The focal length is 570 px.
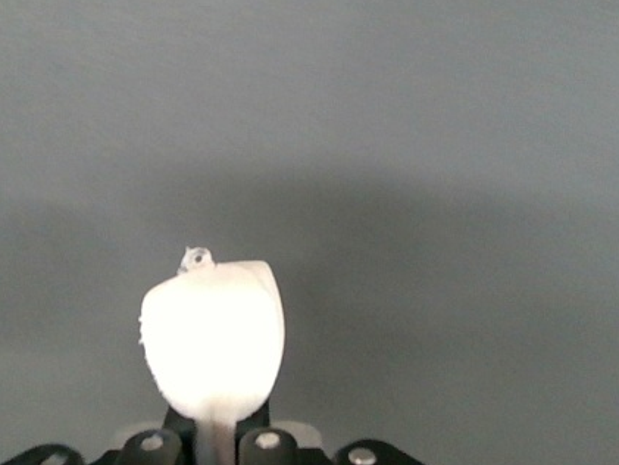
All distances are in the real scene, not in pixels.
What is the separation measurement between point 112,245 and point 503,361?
0.620 feet

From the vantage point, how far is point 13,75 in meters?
0.220

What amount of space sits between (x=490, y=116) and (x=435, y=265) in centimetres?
6.9

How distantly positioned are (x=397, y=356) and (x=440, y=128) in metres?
0.107

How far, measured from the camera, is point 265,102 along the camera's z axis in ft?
0.768

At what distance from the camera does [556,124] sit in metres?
0.249

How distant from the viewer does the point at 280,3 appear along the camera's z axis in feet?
0.734

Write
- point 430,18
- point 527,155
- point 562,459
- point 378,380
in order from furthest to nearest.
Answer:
1. point 562,459
2. point 378,380
3. point 527,155
4. point 430,18

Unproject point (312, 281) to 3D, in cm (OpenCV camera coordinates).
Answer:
(0.1, 2.2, 25.8)

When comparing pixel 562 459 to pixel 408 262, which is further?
pixel 562 459

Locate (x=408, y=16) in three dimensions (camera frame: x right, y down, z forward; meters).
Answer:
(0.040, -0.087, 0.230)

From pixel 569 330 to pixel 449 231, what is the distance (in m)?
0.078

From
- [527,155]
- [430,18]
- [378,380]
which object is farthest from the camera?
[378,380]

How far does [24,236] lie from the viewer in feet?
0.784

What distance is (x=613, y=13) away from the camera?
23.9cm

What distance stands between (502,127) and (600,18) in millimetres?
58

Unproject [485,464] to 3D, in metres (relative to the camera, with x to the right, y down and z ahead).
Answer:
(0.087, 0.115, 0.295)

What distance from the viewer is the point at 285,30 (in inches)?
8.93

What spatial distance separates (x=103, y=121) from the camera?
229 millimetres

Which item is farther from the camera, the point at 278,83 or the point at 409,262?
the point at 409,262

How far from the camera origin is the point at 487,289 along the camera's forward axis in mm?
268
